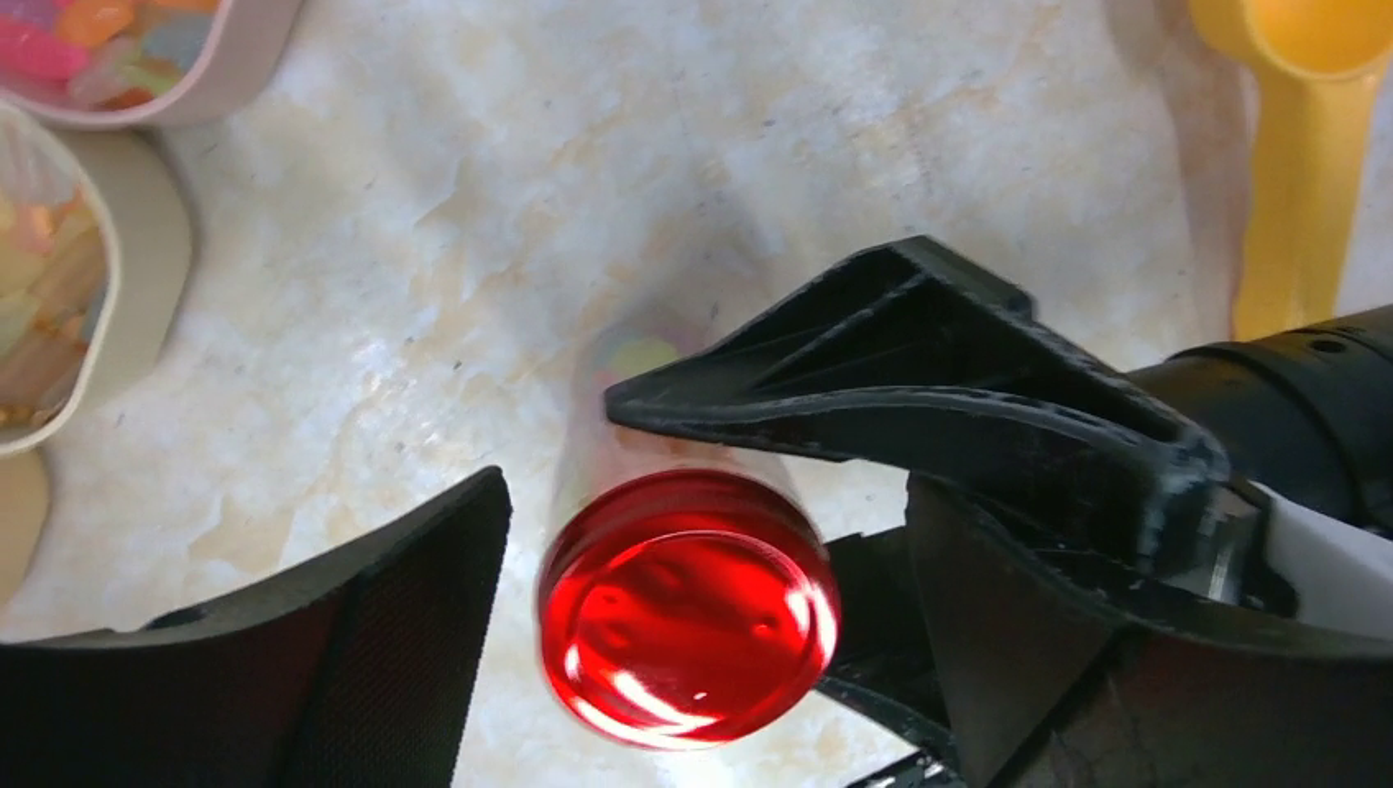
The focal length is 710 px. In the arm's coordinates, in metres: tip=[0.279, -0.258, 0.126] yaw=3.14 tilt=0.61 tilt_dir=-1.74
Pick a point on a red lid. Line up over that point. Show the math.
Red lid: at (689, 611)
Where the gripper would land: (708, 486)
Error right in the picture ≈ -0.005 m
Error up in the picture ≈ -0.021 m
Picture right, in the arm's axes = (cos(yaw), sin(yaw)) = (cos(3.14), sin(3.14)) = (-1.000, 0.002)
Picture up, in the arm's axes = (-sin(yaw), cos(yaw)) = (-0.002, -1.000)
Move = error right × picture right + error up × picture up = -0.005 × (-1.000, 0.002) + (-0.021) × (-0.002, -1.000) = (0.005, 0.021) m
Target = tip + move = (0.279, -0.258) + (0.005, 0.021) = (0.284, -0.237) m
Length of the move = √(0.005² + 0.021²) = 0.022 m
Lined up before the move (within 0.02 m)? 0.022 ≥ 0.02, so no
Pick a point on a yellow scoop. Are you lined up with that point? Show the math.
Yellow scoop: at (1313, 45)
Where the gripper would land: (708, 486)
Error right in the picture ≈ 0.182 m
Error up in the picture ≈ 0.101 m
Picture right, in the arm's axes = (cos(yaw), sin(yaw)) = (cos(3.14), sin(3.14)) = (-1.000, 0.002)
Picture up, in the arm's axes = (-sin(yaw), cos(yaw)) = (-0.002, -1.000)
Move = error right × picture right + error up × picture up = 0.182 × (-1.000, 0.002) + 0.101 × (-0.002, -1.000) = (-0.182, -0.101) m
Target = tip + move = (0.279, -0.258) + (-0.182, -0.101) = (0.097, -0.359) m
Length of the move = √((-0.182)² + (-0.101)²) = 0.208 m
Lined up (within 0.02 m)? 0.208 ≥ 0.02, so no
